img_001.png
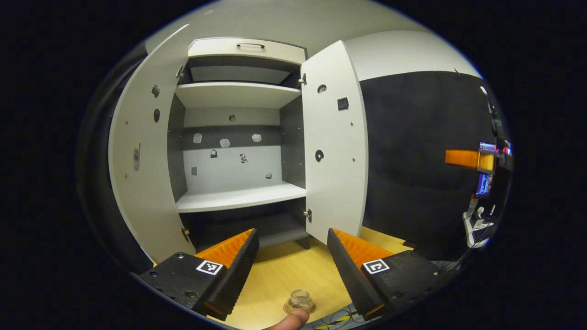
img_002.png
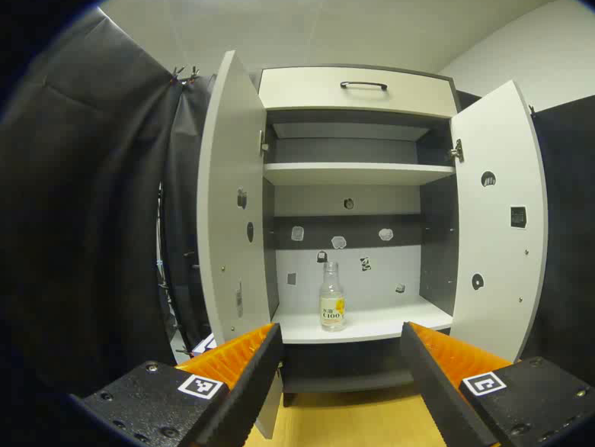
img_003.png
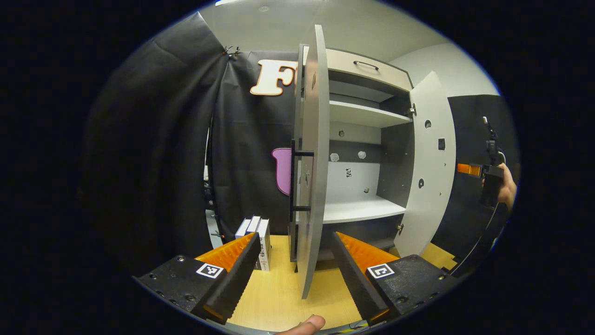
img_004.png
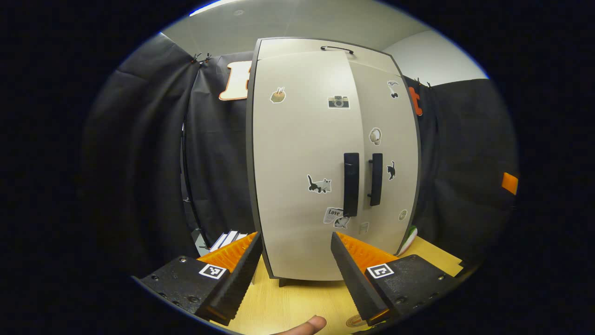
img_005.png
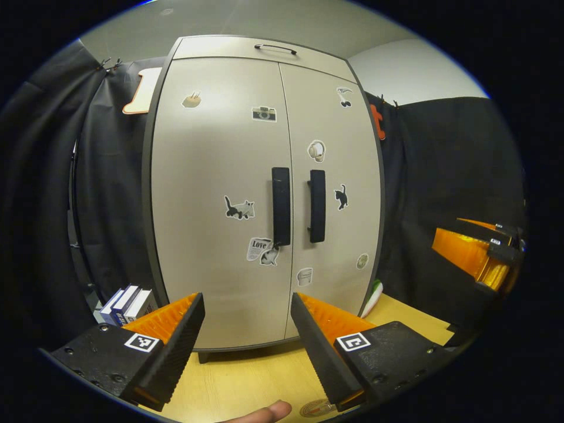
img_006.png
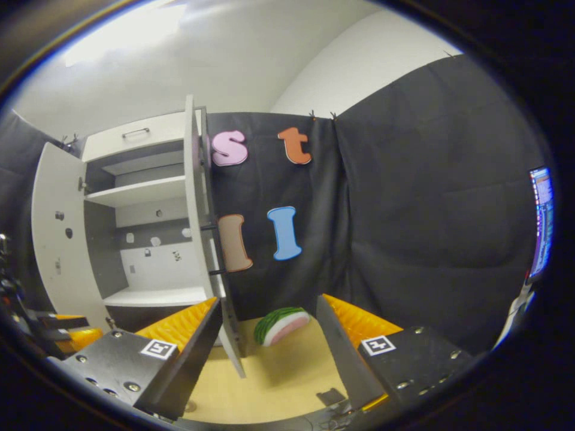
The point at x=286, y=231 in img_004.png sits 37.7 cm from the camera.
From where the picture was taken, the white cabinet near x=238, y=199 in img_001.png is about 46.4 cm away.
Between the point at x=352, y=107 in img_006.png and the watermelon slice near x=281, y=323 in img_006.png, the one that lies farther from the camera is the point at x=352, y=107 in img_006.png.
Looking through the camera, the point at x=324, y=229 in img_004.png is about 38.0 cm away.
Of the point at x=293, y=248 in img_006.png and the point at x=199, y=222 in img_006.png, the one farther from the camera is the point at x=293, y=248 in img_006.png.
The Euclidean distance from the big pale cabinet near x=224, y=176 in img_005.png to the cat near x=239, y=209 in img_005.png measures 7.0 cm.
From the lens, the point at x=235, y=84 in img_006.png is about 182.4 cm away.
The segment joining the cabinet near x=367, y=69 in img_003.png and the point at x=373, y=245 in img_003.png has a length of 85.8 cm.
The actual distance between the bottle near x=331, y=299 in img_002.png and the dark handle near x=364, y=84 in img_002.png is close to 58.3 cm.
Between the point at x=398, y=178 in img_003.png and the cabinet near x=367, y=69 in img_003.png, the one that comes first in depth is the cabinet near x=367, y=69 in img_003.png.
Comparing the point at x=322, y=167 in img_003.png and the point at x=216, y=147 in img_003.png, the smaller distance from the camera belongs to the point at x=322, y=167 in img_003.png.
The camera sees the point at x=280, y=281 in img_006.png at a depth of 99.6 cm.
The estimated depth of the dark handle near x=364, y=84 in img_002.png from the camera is 48.4 cm.
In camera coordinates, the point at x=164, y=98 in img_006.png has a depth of 158.6 cm.
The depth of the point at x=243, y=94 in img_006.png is 208.3 cm.
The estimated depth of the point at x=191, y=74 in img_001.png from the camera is 40.2 cm.
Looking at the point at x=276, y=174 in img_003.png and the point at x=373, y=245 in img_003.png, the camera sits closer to the point at x=373, y=245 in img_003.png.
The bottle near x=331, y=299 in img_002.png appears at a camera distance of 52.5 cm.
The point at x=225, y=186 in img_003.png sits 73.5 cm from the camera.
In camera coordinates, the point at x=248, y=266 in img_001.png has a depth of 9.5 cm.
